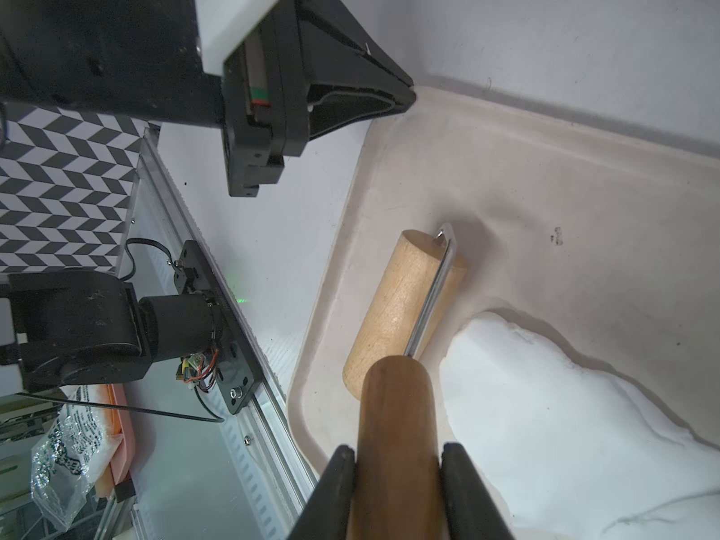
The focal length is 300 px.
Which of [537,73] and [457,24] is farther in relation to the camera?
[457,24]

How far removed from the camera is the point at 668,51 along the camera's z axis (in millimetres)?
120

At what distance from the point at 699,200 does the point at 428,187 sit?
118mm

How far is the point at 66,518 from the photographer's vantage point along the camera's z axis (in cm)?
56.4

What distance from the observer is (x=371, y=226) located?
0.214m

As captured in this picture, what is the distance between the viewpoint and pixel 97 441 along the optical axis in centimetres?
53.4

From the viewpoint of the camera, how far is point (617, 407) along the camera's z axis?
0.131 m

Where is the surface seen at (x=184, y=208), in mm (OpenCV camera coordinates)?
(-221, -71, 395)

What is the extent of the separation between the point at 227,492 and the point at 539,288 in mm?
392

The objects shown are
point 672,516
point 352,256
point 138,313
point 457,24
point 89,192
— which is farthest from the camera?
point 89,192

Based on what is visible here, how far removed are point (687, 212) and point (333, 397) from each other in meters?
0.233

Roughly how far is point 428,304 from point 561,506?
0.124 metres

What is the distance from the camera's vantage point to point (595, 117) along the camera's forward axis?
135 millimetres

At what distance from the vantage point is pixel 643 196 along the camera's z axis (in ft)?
0.412

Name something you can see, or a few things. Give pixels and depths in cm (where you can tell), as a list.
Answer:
- pale drum [398,304]: 15.7 cm
- dark handle [393,421]
- dough [558,421]: 14.6 cm

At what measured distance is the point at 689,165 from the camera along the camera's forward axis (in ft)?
0.382

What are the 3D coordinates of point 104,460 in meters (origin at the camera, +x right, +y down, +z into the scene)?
(-0.437, 0.306, 0.529)

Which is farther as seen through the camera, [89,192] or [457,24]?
[89,192]
